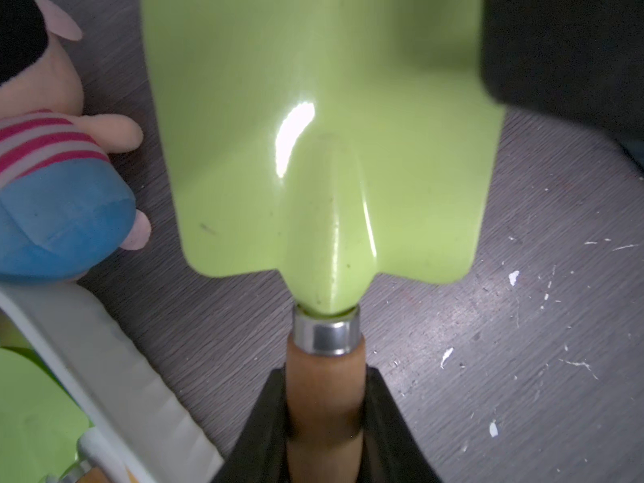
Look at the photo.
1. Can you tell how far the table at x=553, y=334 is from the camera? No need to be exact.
20 cm
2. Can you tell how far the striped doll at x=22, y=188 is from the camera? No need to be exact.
13 cm
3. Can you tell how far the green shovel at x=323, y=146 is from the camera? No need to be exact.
5 cm
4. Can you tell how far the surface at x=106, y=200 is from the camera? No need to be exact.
16 cm
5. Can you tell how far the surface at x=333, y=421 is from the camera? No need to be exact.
6 cm
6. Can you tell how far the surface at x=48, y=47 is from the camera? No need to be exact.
15 cm
